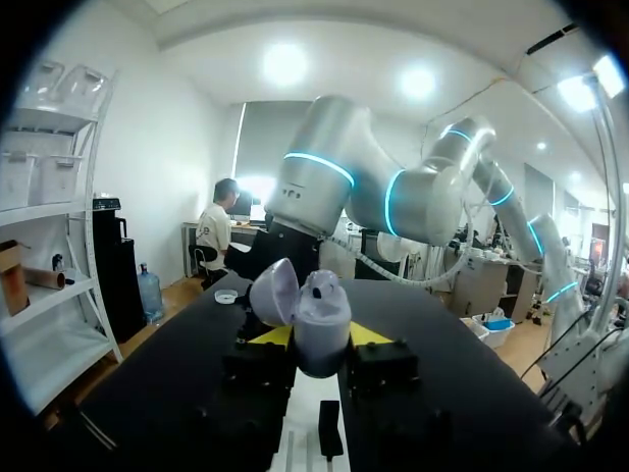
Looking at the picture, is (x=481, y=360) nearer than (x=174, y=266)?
Yes

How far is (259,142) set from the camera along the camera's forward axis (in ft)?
9.027

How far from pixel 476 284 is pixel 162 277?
119.69 inches

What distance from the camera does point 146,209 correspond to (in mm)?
1585

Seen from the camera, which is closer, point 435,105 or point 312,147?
point 312,147

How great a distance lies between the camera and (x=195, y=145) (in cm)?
219.5

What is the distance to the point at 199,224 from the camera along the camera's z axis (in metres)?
1.681

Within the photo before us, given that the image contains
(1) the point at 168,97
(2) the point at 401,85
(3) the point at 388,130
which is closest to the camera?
(1) the point at 168,97

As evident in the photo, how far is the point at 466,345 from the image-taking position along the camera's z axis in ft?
1.056

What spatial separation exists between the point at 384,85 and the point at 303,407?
9.128 ft

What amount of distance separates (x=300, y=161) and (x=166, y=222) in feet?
7.514

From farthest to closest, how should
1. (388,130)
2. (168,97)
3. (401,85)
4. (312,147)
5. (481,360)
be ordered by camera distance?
(388,130) > (401,85) > (168,97) > (481,360) > (312,147)

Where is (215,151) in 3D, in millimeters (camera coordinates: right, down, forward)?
(-1413, -1214, 2668)

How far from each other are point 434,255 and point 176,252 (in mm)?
2974

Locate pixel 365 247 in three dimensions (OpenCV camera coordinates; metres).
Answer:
(0.438, 0.096, 1.811)

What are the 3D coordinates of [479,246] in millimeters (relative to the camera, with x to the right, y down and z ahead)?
(1639, 89, 1672)

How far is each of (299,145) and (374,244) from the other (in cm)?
159.5

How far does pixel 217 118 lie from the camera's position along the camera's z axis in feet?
8.312

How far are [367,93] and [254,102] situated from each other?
1.638 meters

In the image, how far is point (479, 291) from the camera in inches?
53.99

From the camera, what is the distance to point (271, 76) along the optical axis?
1997 mm

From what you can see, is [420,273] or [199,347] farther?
[420,273]

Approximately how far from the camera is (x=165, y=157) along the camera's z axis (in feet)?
5.730
